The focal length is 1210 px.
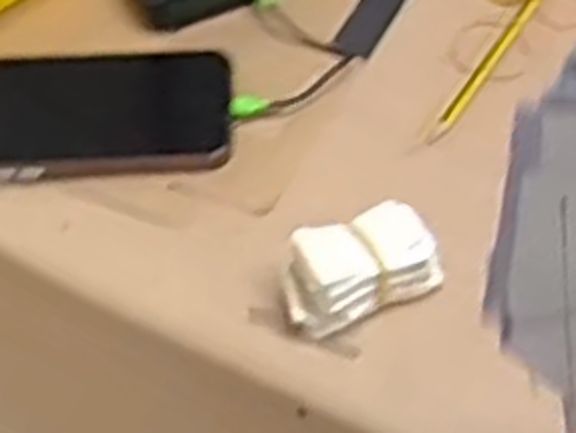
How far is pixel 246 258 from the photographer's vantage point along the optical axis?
584 millimetres

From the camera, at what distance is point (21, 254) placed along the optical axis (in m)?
0.60

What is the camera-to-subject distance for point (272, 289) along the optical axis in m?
0.57

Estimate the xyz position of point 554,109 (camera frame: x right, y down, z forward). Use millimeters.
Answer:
(70, -28, 313)

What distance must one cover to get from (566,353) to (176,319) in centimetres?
22.4

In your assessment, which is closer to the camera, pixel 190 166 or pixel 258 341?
pixel 258 341

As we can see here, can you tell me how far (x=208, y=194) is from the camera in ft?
2.00

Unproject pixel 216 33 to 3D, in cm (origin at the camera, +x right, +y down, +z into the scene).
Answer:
(-3.9, -10.1, 66.5)

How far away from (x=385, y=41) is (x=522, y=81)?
0.08 m

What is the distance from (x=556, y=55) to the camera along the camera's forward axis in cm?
65.7

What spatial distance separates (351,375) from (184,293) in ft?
0.30

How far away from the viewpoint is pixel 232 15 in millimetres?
671

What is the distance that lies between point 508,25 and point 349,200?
0.15 meters

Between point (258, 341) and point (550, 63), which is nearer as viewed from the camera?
point (258, 341)

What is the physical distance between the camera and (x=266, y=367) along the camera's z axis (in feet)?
1.80

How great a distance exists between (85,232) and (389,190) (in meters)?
0.15

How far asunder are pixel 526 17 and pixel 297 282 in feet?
0.73

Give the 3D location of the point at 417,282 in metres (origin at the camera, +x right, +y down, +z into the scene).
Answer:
(0.060, 0.031, 0.559)

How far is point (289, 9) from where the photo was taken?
2.216ft

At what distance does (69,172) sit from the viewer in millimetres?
615
